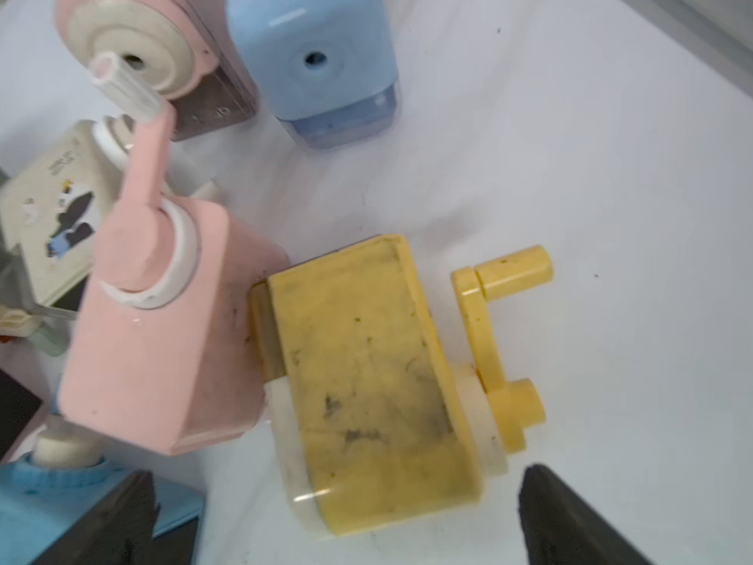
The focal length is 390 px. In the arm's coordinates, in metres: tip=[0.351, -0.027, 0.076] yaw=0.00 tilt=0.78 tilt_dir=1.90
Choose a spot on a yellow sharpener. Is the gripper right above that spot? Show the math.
Yellow sharpener: pixel (366, 379)
Where the gripper would land: (352, 484)
Gap right in the picture ≈ 0.005 m
Gap up in the picture ≈ 0.027 m
Picture right, in the arm's axes = (cos(yaw), sin(yaw)) = (cos(0.00), sin(0.00)) = (1.000, 0.000)
Picture up, in the arm's axes = (-sin(yaw), cos(yaw)) = (0.000, 1.000)
Move = gap right × picture right + gap up × picture up = 0.005 × (1.000, 0.000) + 0.027 × (0.000, 1.000) = (0.005, 0.027) m
Target = tip + move = (0.351, -0.027) + (0.005, 0.027) = (0.356, 0.000) m
Distance to move = √(0.005² + 0.027²) = 0.027 m
Lined up (within 0.02 m)? 0.027 ≥ 0.02, so no
